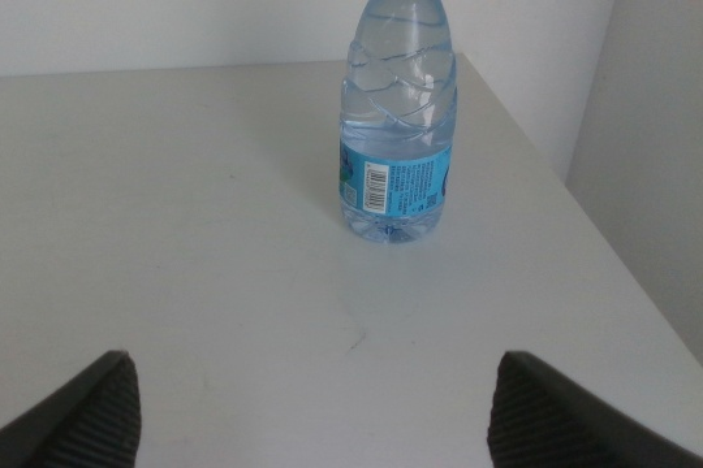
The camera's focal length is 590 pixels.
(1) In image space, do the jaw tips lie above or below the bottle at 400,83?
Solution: The jaw tips appear below the bottle at 400,83 in the picture.
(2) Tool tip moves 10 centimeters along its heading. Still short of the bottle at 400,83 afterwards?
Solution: yes
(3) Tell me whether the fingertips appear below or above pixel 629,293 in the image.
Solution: In the image, the fingertips are below pixel 629,293.
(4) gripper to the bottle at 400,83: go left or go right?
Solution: The bottle at 400,83? right.
